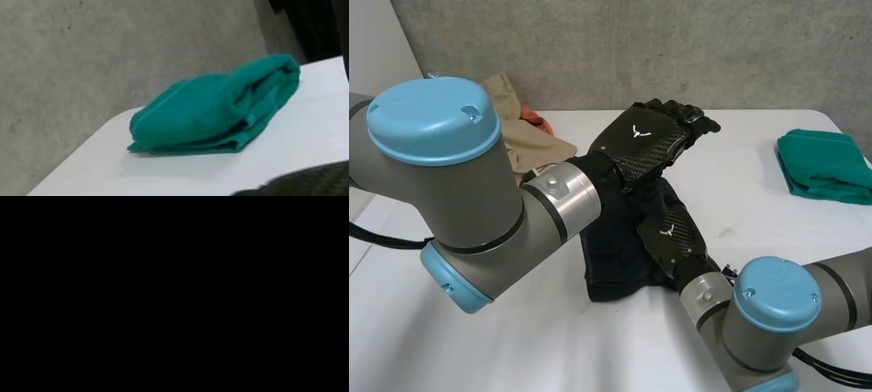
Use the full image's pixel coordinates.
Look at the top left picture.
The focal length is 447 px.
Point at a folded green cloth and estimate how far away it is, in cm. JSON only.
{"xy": [219, 110], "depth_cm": 54.0}
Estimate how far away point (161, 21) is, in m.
1.178
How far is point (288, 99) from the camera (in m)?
0.608
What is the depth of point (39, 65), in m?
0.841
